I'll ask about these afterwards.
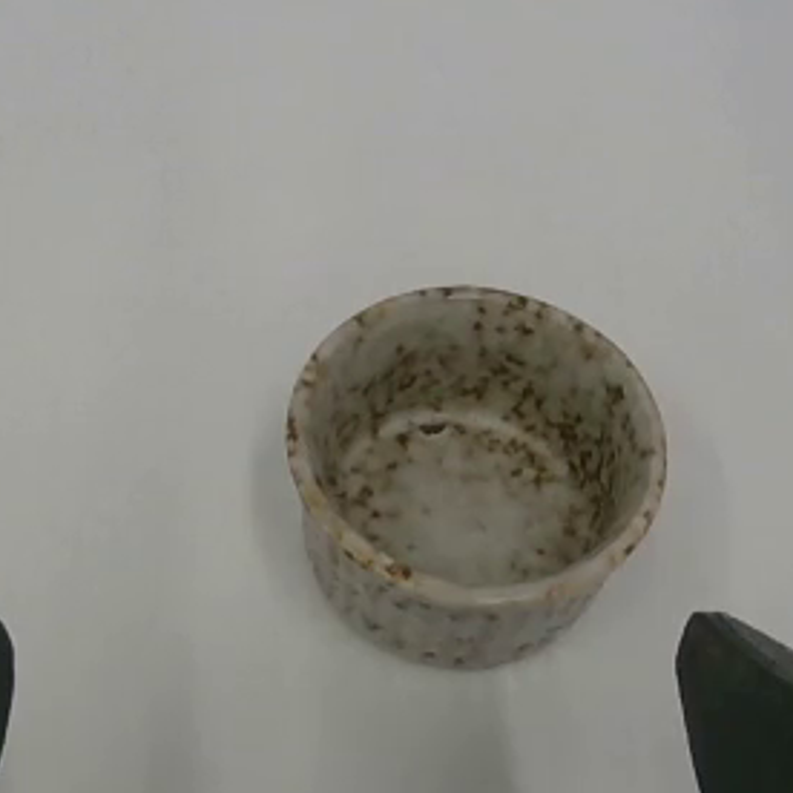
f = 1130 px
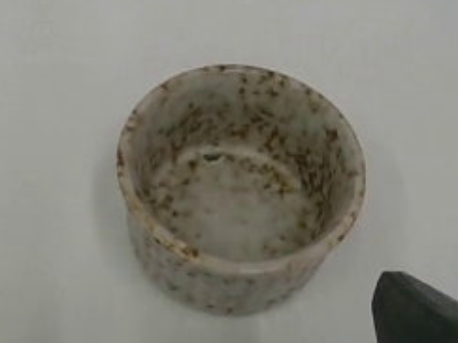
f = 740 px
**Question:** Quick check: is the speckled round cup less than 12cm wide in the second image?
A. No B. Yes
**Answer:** B

